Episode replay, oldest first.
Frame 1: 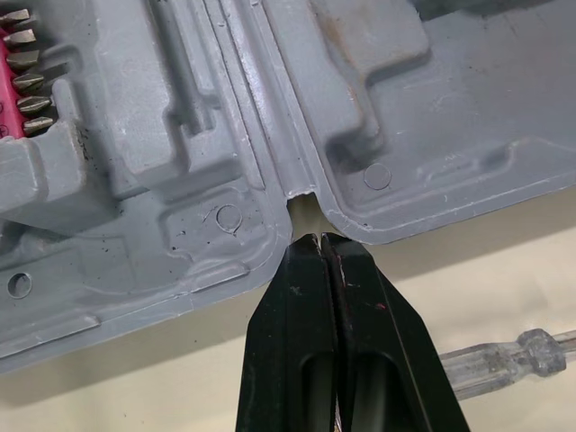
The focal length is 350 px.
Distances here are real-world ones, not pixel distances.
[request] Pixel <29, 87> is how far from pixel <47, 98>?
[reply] about 0.010 m
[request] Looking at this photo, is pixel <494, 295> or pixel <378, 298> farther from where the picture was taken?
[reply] pixel <494, 295>
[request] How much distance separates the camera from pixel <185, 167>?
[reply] about 0.102 m
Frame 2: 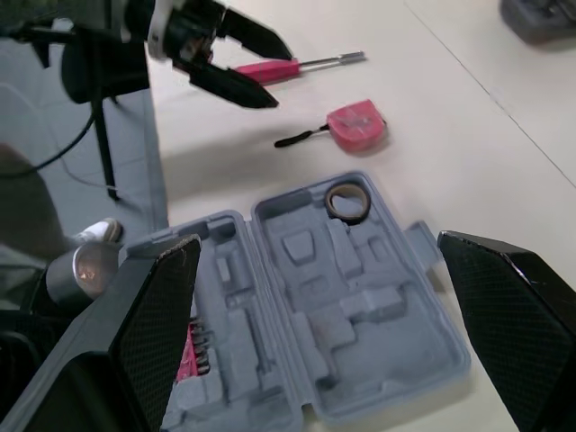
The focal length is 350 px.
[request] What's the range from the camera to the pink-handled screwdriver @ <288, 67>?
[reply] about 0.446 m
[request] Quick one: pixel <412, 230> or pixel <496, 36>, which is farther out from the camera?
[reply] pixel <496, 36>
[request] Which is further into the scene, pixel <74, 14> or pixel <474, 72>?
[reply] pixel <474, 72>
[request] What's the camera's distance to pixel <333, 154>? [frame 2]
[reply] about 0.386 m
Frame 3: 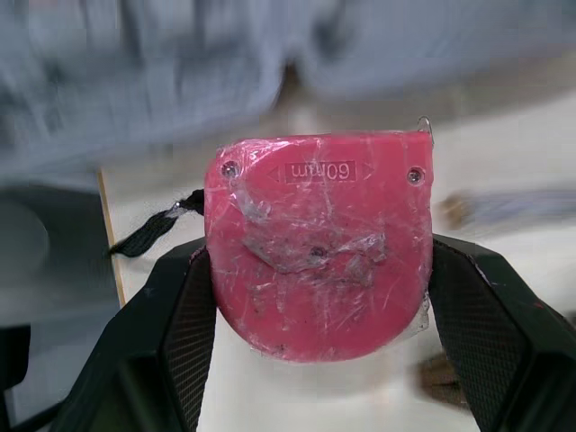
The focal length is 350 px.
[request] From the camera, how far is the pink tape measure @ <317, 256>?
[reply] about 0.085 m
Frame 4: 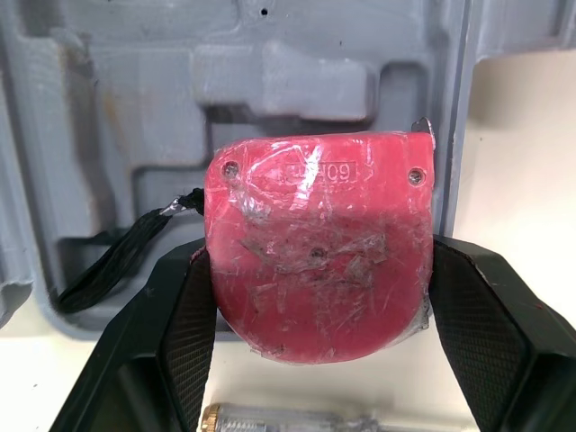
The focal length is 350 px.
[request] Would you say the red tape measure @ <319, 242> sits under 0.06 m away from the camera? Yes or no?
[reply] no
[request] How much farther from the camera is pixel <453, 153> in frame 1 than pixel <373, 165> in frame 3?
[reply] 0.021 m
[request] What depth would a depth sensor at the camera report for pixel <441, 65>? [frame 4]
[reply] about 0.093 m
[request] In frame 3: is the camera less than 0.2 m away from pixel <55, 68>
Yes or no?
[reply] yes
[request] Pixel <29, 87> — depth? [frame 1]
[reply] about 0.114 m
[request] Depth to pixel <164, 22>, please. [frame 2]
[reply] about 0.270 m
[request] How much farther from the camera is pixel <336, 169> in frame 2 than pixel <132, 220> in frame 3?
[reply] 0.243 m
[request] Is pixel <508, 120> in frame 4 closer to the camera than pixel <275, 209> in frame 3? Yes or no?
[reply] no
